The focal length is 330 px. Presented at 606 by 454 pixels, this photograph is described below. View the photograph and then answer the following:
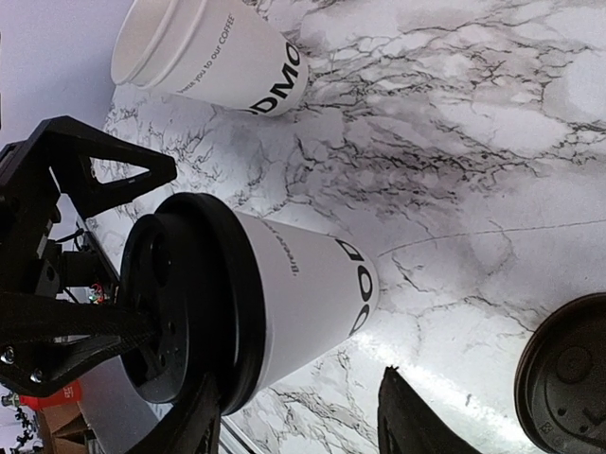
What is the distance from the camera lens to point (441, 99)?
6.68 inches

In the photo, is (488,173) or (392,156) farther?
(392,156)

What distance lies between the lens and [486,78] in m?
0.152

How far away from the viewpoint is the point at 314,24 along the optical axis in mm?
235

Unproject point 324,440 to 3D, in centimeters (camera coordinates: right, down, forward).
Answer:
(2.1, 15.6, 20.0)

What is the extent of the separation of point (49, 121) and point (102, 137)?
0.038m

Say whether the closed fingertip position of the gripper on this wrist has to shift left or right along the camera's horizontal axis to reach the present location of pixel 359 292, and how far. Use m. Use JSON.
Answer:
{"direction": "right", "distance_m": 0.031}

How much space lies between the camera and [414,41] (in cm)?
18.1

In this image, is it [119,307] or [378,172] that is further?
[378,172]

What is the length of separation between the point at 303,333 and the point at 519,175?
0.437ft

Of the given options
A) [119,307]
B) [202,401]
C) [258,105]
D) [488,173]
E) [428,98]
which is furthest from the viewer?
[258,105]

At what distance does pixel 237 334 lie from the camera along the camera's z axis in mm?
88

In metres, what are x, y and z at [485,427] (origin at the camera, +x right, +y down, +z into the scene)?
(0.105, 0.113, 0.136)

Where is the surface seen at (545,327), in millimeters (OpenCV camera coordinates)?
(122, 50, 121)

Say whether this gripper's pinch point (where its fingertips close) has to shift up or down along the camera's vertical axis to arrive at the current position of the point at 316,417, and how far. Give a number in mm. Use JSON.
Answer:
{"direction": "down", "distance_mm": 87}

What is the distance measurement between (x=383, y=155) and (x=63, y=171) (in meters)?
0.194

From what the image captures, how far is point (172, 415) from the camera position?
6.8cm

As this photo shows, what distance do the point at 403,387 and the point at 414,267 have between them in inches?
4.15

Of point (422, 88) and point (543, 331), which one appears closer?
point (543, 331)

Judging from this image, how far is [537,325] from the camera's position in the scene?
12.9 cm

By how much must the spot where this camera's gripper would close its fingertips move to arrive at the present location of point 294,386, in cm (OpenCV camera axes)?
(-0.2, 6.8, 12.8)

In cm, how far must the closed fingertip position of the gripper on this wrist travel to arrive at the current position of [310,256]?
5.3

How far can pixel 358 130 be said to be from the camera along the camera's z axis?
20.5cm

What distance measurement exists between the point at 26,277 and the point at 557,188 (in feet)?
0.894

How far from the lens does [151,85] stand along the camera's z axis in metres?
0.166

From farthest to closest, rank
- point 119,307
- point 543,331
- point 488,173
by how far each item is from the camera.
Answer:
point 488,173, point 543,331, point 119,307

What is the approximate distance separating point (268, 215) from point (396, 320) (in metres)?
0.123
